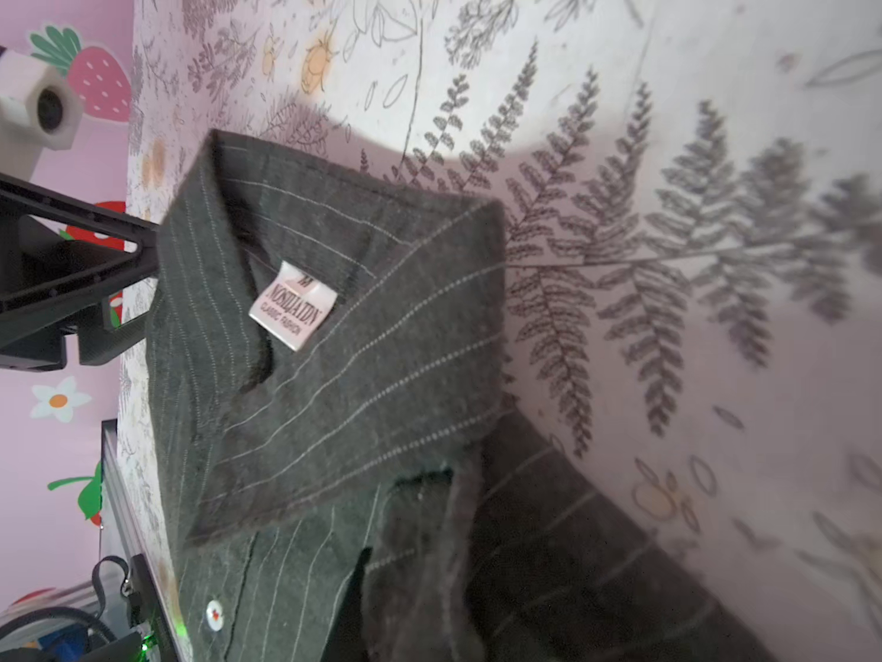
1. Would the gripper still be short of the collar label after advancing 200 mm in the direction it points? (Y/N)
N
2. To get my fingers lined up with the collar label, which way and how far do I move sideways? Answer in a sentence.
That's 35 mm left.
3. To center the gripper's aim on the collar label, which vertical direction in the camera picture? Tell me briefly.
In the picture, up.
